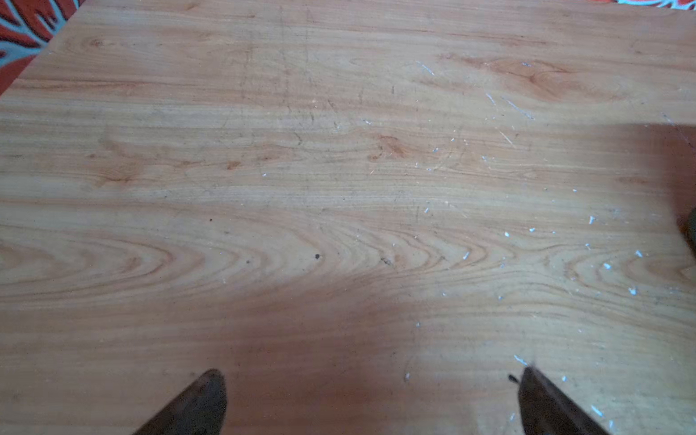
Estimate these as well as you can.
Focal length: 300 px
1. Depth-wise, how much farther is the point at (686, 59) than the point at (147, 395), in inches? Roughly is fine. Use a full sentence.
Relative to the camera, the point at (686, 59) is deeper than the point at (147, 395) by 6 inches.
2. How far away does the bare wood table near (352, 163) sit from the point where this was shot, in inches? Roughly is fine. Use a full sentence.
From where the picture was taken, the bare wood table near (352, 163) is about 8 inches away.
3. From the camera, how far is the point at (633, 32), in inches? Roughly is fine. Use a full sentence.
The point at (633, 32) lies at roughly 12 inches from the camera.
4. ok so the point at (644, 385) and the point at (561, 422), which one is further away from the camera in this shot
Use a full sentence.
Comparing the point at (644, 385) with the point at (561, 422), the object at greater depth is the point at (644, 385).
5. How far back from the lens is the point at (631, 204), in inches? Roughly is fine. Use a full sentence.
The camera is separated from the point at (631, 204) by 8 inches.
